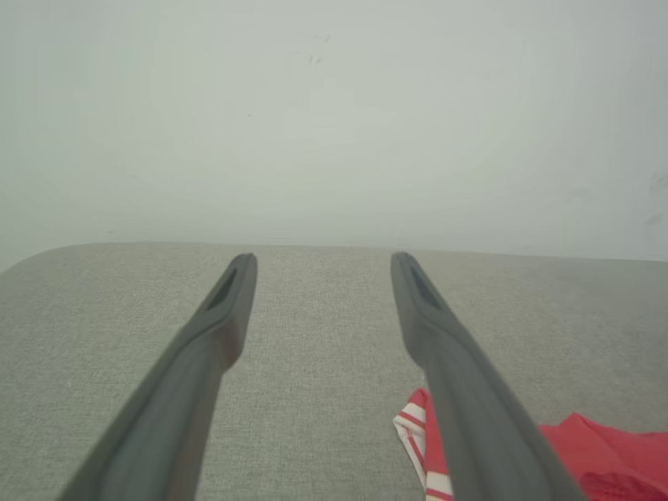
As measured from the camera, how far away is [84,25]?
0.497m

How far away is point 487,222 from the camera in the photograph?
690mm

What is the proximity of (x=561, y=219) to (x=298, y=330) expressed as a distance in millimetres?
638

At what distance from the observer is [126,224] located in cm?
65.5

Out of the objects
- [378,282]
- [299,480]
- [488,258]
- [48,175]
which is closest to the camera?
[299,480]

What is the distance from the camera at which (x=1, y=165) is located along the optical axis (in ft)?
1.936

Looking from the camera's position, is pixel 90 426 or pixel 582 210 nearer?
pixel 90 426

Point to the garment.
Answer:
(621,452)

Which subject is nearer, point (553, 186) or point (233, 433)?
point (233, 433)

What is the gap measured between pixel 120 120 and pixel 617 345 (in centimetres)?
75.6

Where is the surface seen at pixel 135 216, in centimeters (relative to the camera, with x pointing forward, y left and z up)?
(64.8, 37.9, 6.6)

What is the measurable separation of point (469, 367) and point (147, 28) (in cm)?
65.0

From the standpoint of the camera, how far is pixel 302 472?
22.0 centimetres

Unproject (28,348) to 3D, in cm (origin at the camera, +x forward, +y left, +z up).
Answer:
(29.4, 26.7, -8.6)

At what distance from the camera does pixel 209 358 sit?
73mm

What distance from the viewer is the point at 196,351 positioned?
71 mm

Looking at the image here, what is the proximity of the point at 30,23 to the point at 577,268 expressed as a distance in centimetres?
90.4

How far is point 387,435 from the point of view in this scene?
244 millimetres
